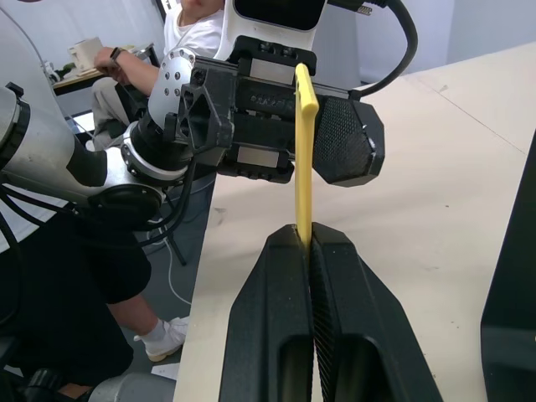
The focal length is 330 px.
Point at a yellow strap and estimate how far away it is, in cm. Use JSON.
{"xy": [306, 100], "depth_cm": 7.7}
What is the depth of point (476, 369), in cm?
21.8
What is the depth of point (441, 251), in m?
0.299
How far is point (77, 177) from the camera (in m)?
0.288
